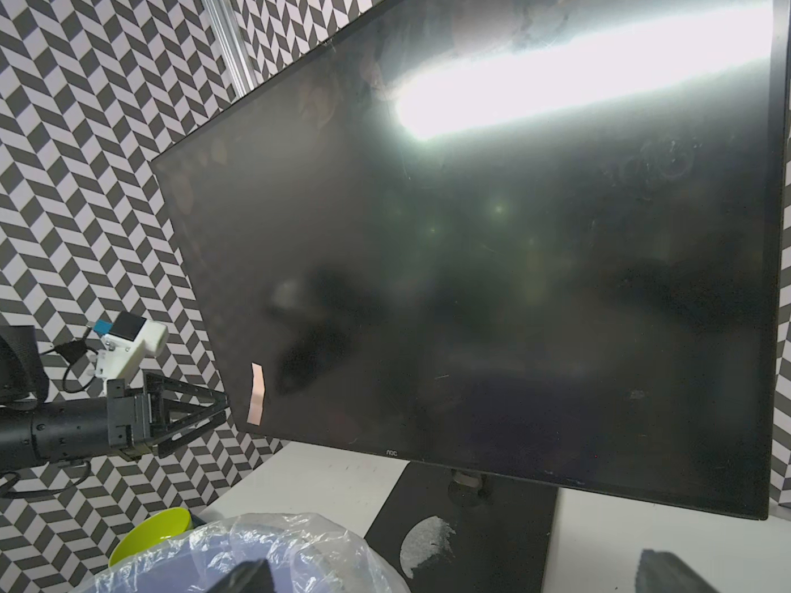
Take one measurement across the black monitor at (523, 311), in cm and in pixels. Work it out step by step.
True size ~ 56.6 cm
Edges: (200, 311), (776, 311)
Apparent size = 776 - 200 = 576 px
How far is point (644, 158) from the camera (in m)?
0.215
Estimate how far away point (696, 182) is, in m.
0.206
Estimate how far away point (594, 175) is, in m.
0.230
